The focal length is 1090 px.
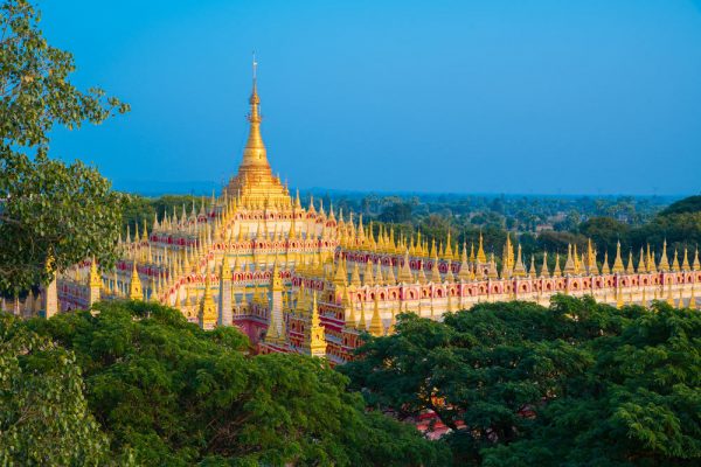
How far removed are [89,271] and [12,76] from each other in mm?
30132

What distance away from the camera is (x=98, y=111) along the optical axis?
50.6ft

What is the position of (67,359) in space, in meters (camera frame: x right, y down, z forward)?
(-3.91, 1.73, 15.04)

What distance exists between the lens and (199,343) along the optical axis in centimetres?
2158

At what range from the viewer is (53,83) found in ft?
48.5

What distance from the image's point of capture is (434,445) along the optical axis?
836 inches

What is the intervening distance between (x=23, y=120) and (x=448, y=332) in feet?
47.1

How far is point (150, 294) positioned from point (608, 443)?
25.2 meters

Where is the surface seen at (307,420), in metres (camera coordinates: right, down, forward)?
(-0.79, 3.45, 20.05)

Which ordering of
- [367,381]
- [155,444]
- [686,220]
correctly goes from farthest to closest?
[686,220] → [367,381] → [155,444]

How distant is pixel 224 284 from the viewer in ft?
122

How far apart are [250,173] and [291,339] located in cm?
2159

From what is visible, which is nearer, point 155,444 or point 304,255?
point 155,444

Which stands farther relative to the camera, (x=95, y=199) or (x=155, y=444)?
(x=155, y=444)

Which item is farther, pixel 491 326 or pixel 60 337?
pixel 491 326

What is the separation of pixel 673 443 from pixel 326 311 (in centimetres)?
1683

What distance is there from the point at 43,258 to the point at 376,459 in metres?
8.57

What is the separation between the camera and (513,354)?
81.1 ft

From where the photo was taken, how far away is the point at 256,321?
3972 cm

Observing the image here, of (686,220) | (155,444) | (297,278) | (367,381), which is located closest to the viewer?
(155,444)

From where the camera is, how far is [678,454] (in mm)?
18156

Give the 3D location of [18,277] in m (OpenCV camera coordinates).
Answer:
(-4.52, 0.60, 14.82)

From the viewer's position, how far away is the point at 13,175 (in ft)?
47.3
